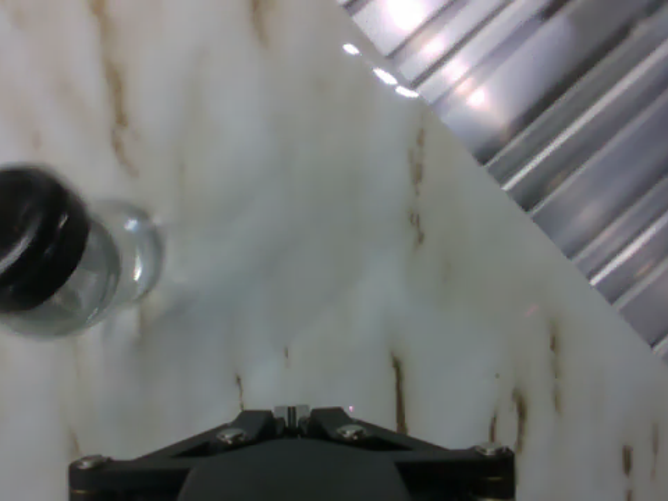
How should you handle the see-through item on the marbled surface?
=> Grip it gently but securely, since it looks like glass and could slip or break.
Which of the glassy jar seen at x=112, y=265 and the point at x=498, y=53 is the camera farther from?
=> The more distant is the point at x=498, y=53.
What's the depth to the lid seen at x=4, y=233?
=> I'd say 25.0cm.
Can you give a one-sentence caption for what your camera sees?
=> A robot gripper hovers over a marble-patterned surface with a black-lidded clear jar on the left and ridged, shiny metallic material in the upper right.
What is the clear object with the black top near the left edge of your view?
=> A small glass jar
